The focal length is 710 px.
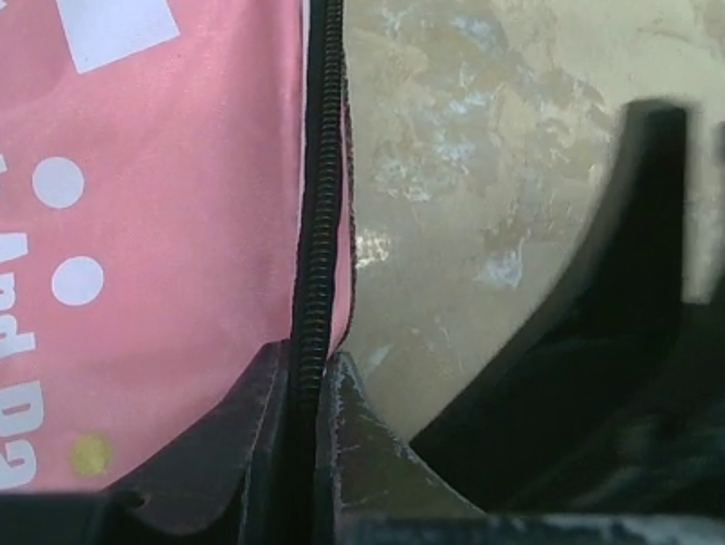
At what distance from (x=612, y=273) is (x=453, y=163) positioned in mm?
129

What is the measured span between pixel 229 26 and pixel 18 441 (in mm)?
103

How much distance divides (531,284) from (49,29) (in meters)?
0.188

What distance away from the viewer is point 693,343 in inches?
3.92

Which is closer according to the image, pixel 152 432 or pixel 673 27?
pixel 152 432

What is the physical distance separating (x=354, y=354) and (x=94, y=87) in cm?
12.0

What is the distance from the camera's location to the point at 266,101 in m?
0.153

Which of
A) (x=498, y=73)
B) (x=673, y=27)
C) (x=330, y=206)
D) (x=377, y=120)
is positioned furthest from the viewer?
(x=673, y=27)

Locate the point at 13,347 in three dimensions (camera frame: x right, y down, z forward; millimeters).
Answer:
(-79, 17, 157)

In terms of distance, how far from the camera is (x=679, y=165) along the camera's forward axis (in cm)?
14.2

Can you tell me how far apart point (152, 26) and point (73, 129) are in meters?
0.030

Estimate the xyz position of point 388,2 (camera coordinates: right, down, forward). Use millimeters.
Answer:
(10, -107, 275)

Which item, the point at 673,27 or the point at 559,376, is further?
the point at 673,27

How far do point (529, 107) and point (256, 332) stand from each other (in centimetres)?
19.0

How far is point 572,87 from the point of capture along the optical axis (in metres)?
0.305

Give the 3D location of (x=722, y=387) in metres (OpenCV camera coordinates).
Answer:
(0.047, 0.015, 0.092)

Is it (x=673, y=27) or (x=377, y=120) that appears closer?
(x=377, y=120)

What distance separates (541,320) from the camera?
158mm

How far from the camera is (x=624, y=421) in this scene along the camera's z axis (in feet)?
0.353

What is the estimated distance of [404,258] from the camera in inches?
9.97

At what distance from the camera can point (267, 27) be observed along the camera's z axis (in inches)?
6.01

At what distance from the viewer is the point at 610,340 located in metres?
0.154

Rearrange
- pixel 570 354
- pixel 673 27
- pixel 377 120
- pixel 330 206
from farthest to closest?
pixel 673 27 > pixel 377 120 > pixel 570 354 > pixel 330 206
